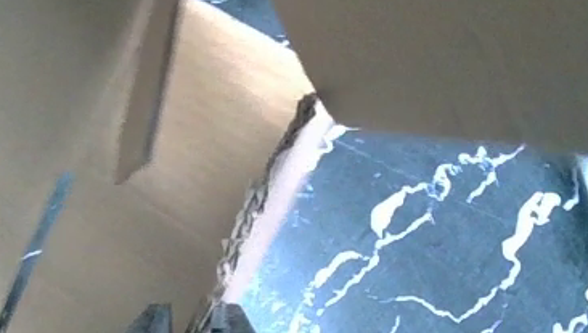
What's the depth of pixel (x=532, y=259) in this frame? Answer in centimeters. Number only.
35.8

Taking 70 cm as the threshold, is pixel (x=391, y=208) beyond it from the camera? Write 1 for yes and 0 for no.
0

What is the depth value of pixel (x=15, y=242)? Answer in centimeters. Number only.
22.5

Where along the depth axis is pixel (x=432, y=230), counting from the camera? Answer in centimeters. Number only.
34.0

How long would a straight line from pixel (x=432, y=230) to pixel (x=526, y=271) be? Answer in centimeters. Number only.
5.5

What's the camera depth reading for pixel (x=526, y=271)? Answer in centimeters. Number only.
35.4

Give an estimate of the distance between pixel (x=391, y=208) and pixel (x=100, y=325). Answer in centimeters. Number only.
15.6

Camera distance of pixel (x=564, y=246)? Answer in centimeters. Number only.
37.0

